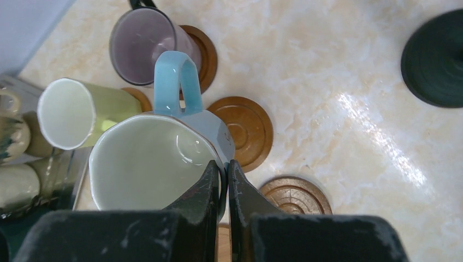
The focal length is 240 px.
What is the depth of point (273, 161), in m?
0.331
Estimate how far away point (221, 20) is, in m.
0.341
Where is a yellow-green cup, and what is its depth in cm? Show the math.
Pixel: (82, 107)
Edge pixels: (81, 147), (94, 85)
Size in pixels = sqrt((94 - 81)^2 + (147 - 85)^2) = 63 px
Real size: about 7.3 cm
Depth = focal length * real size / size in pixels = 240 * 7.3 / 63 = 27.8 cm
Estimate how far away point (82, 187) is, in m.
0.420
